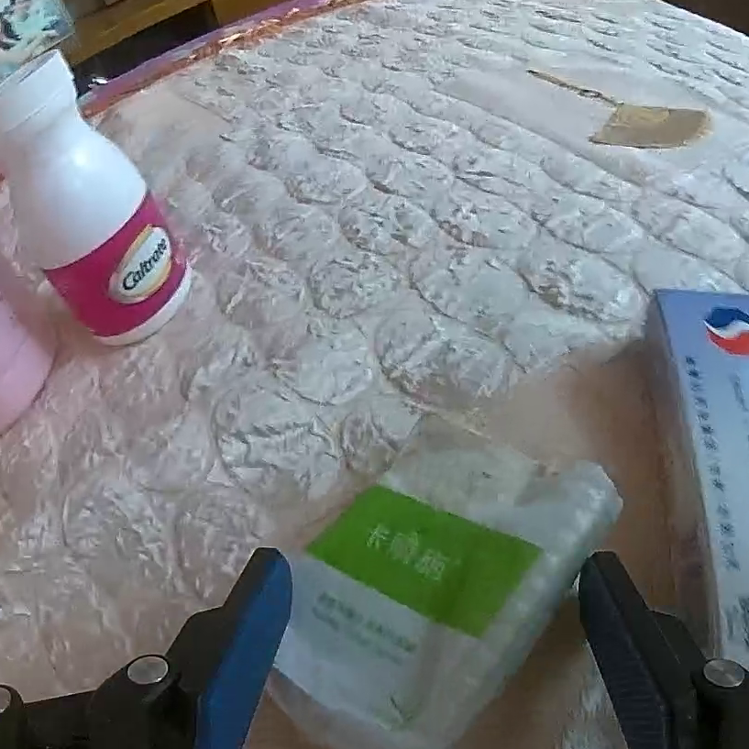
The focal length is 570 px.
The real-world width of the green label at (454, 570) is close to 2.2 cm.
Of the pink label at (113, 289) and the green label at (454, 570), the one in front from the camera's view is the green label.
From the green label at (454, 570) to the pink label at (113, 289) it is 14.5 cm.
